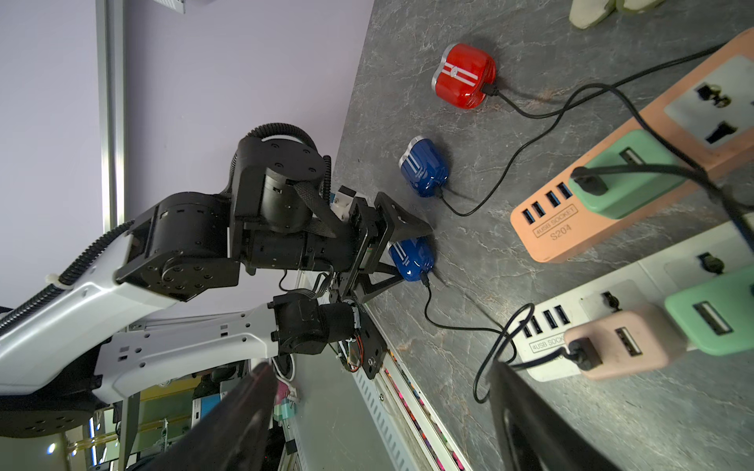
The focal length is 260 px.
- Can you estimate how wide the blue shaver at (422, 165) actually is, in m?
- Around 0.050 m, I'd say.
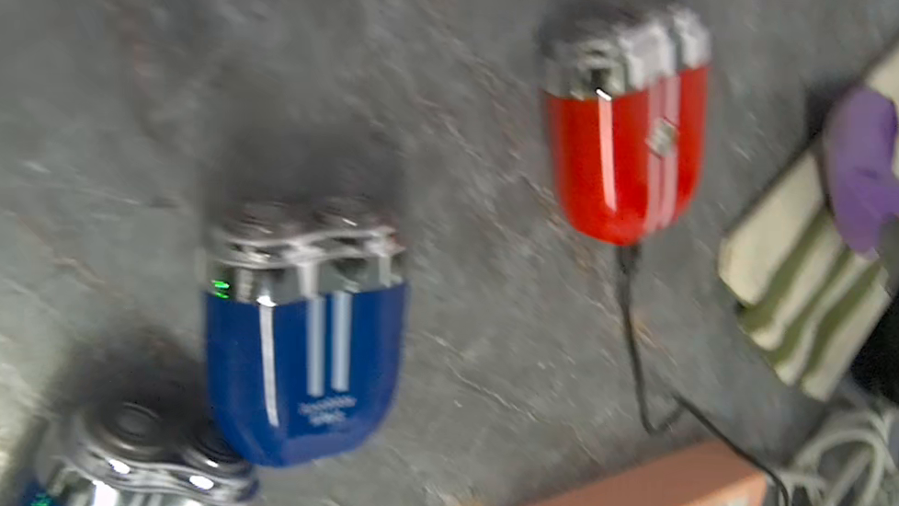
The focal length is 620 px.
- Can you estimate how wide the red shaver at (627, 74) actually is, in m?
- Around 0.051 m, I'd say.
